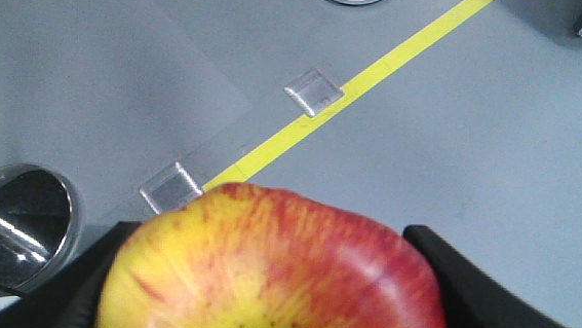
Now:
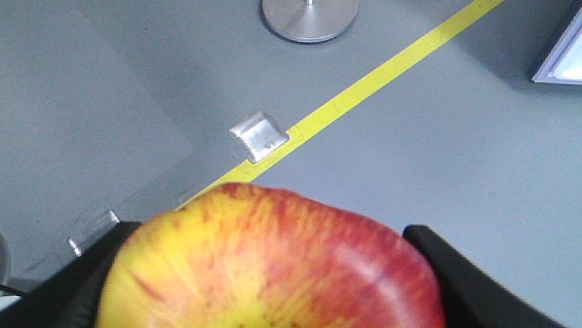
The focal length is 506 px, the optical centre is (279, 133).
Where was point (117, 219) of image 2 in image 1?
[184, 170]
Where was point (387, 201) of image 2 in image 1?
[443, 149]
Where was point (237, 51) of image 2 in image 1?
[287, 14]
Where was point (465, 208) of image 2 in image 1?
[519, 154]
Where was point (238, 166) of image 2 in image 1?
[296, 120]
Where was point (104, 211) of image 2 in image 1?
[171, 162]
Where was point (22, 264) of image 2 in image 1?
[96, 212]
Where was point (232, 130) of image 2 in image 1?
[287, 87]
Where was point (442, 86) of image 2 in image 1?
[490, 43]
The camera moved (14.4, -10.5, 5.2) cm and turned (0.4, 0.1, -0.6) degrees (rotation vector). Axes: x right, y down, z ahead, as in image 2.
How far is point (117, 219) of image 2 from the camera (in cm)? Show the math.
Match in image 1: (184, 170)
Lens distortion: small
With the camera's turn undone = (184, 170) rotated by (-0.4, -0.1, 0.6) degrees = (183, 173)
Parallax in x = 183 - 117 = 66 px
Pixels from centre = 183 - 279 = -96 px
Depth = (focal length * move right - pixels from centre * move ahead) / parallax = (506 * 14.4 - (-96) * 5.2) / 66 = (7286.4 - (-499.2)) / 66 = 7785.6 / 66 = 118.0 cm
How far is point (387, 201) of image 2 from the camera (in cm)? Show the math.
Match in image 1: (443, 149)
Lens distortion: small
With the camera's turn undone = (443, 149) rotated by (-0.4, -0.1, 0.6) degrees = (442, 154)
Parallax in x = 442 - 387 = 55 px
Pixels from centre = 442 - 279 = 163 px
Depth = (focal length * move right - pixels from centre * move ahead) / parallax = (506 * 14.4 - 163 * 5.2) / 55 = (7286.4 - 847.6) / 55 = 6438.8 / 55 = 117.1 cm
